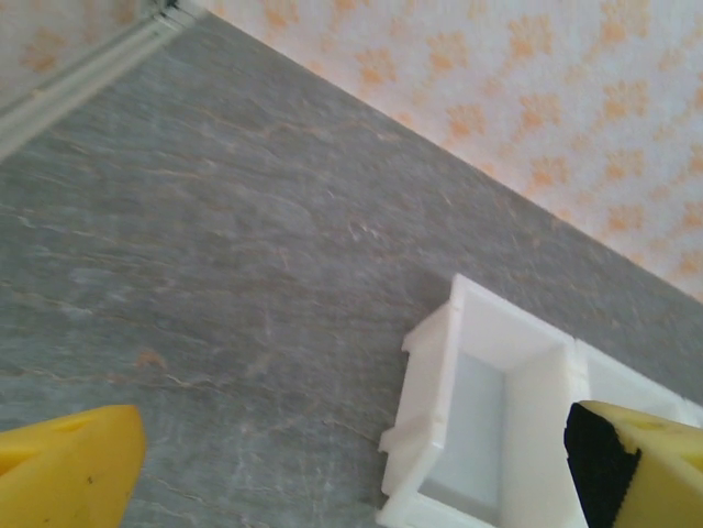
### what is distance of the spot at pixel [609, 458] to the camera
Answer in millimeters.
approximately 78 mm

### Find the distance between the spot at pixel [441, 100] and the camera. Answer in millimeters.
approximately 579 mm

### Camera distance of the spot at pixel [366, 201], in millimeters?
approximately 471 mm

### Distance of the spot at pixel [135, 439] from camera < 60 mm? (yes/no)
no

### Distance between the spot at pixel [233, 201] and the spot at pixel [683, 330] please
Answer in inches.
approximately 25.0 in

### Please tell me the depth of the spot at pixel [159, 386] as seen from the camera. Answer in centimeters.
approximately 28.5 cm

